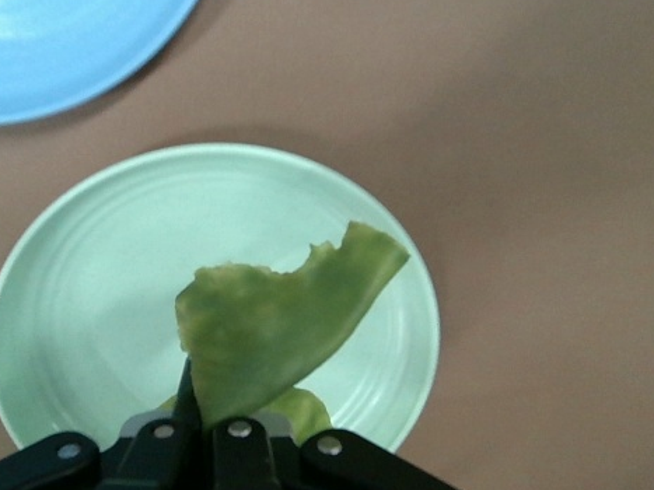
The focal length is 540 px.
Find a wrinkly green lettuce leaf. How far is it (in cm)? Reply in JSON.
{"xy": [258, 326], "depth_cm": 12.8}
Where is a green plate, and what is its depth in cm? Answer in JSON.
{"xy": [81, 347], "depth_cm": 25.1}
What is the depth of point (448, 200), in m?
0.253
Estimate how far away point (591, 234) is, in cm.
26.1
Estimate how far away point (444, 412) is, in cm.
28.7
